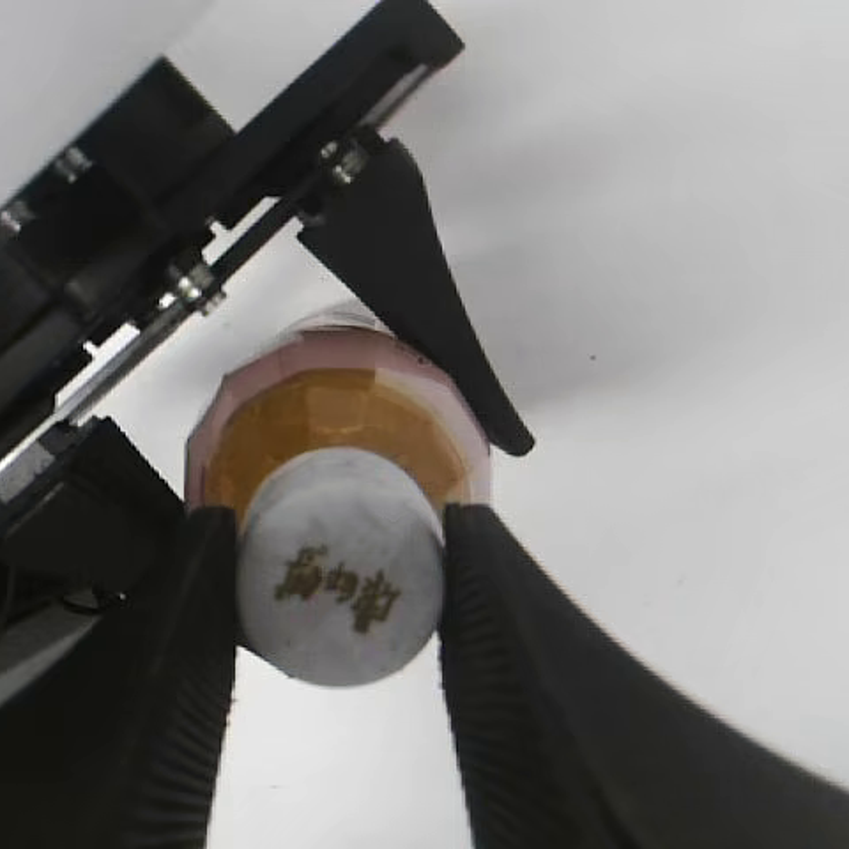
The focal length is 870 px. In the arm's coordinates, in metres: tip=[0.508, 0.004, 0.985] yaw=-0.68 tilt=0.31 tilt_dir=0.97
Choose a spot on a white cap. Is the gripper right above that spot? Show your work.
White cap: at (342, 566)
Where the gripper would land: (342, 573)
Error right in the picture ≈ -0.001 m
Error up in the picture ≈ 0.003 m
Picture right, in the arm's axes = (cos(yaw), sin(yaw)) = (cos(-0.68), sin(-0.68)) = (0.778, -0.629)
Picture up, in the arm's axes = (-sin(yaw), cos(yaw)) = (0.629, 0.778)
Move = error right * picture right + error up * picture up = -0.001 * (0.778, -0.629) + 0.003 * (0.629, 0.778) = (0.001, 0.003) m
Goal = tip + move = (0.508, 0.004) + (0.001, 0.003) = (0.509, 0.007) m
Length of the move = sqrt(0.001^2 + 0.003^2) = 0.003 m
Lined up (within 0.02 m)? 0.003 < 0.02, so yes
